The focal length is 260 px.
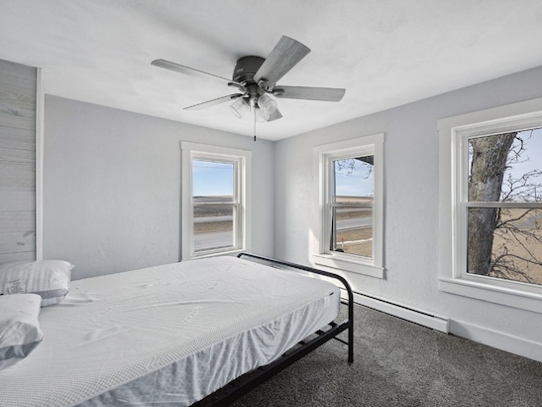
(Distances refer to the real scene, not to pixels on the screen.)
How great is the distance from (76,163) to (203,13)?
2153 millimetres

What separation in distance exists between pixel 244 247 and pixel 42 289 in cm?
255

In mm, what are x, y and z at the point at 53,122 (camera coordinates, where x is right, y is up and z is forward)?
(-2077, 776, 2643)

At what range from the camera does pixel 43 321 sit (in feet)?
4.98

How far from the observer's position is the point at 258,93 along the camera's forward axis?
1831 millimetres

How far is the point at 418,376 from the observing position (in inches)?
73.1

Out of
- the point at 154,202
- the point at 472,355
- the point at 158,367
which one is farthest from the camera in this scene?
the point at 154,202

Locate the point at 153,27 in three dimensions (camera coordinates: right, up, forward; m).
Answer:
(-0.69, 1.05, 1.59)

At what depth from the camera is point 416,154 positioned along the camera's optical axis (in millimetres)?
2644

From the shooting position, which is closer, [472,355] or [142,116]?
[472,355]

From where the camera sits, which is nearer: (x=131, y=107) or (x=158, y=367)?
(x=158, y=367)

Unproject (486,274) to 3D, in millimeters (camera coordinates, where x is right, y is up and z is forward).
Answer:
(2027, -666, 2310)

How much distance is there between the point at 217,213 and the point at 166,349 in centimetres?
273

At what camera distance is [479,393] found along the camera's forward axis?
166 cm

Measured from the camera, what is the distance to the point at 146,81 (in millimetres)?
2309

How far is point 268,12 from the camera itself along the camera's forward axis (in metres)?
1.42

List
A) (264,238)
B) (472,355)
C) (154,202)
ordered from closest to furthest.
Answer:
(472,355) < (154,202) < (264,238)

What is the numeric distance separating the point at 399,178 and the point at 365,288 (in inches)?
55.6

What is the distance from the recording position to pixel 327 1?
4.37 feet

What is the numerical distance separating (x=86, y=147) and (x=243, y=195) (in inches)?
78.1

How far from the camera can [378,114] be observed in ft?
9.76

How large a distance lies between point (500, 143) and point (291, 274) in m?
2.25

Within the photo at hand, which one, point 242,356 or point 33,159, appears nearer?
point 242,356
